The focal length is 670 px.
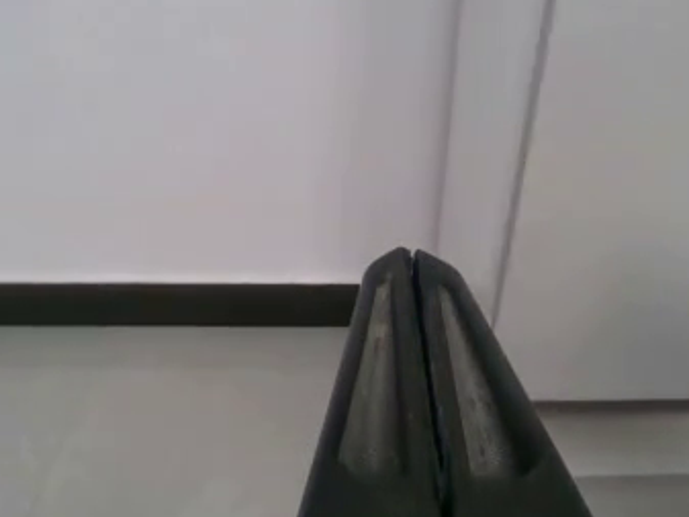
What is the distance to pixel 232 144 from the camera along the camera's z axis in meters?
0.562

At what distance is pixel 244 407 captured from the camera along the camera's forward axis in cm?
57.6

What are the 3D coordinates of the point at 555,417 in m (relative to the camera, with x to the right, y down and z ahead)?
(0.184, 0.139, 0.570)

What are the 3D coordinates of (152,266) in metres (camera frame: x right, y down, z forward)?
(-0.179, 0.008, 0.627)

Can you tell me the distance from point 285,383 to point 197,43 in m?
0.293

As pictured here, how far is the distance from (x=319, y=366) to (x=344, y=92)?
0.247 m

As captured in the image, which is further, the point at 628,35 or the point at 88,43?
the point at 88,43

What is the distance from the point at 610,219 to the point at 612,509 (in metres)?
0.254

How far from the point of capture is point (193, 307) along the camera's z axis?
64.6cm

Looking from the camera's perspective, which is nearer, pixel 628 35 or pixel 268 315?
pixel 628 35

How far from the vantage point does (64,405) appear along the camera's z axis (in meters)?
0.571

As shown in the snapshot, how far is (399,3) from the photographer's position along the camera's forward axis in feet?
1.636

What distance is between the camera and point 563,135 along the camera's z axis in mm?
357

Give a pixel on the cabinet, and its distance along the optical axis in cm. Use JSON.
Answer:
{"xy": [667, 168], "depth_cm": 37.0}

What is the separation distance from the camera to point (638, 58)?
1.104 feet

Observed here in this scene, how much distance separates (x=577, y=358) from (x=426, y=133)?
22.1 cm

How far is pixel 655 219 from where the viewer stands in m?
0.389

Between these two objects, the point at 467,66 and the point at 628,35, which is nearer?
the point at 628,35
